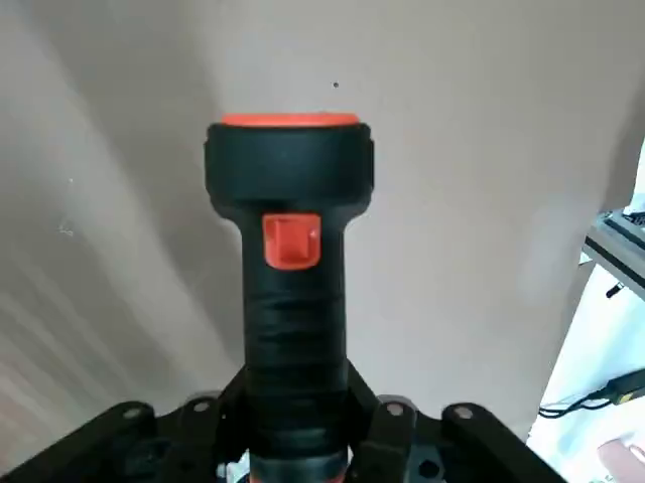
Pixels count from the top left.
**Question:** At what distance from the camera does pixel (429, 443) appear?
**Answer:** Along the camera's viewing axis, pixel (429, 443) is 3.9 inches out.

**Question:** Need depth of pixel (226, 188) from the camera.
**Answer:** Measured from the camera, pixel (226, 188) is 3.8 inches away.

**Question:** Between pixel (614, 40) and pixel (590, 426), how much farther out is the latter?
**Answer:** Behind pixel (614, 40), at a greater camera distance, sits pixel (590, 426), by 20.4 inches.

**Question:** Depth to pixel (455, 70), please.
**Answer:** As far as I can tell, pixel (455, 70) is 11.0 inches from the camera.

**Question:** Estimate how far from the lens pixel (217, 277) is.
**Answer:** Pixel (217, 277) has a depth from the camera of 13.4 inches.

**Question:** If I'm looking through this camera, how far away is pixel (410, 420)?
**Answer:** As far as I can tell, pixel (410, 420) is 4.1 inches from the camera.

**Question:** Taking depth into account, what's the distance between pixel (217, 277) and pixel (410, 420)?
**Answer:** As the crow flies, pixel (217, 277) to pixel (410, 420) is 10.4 inches.

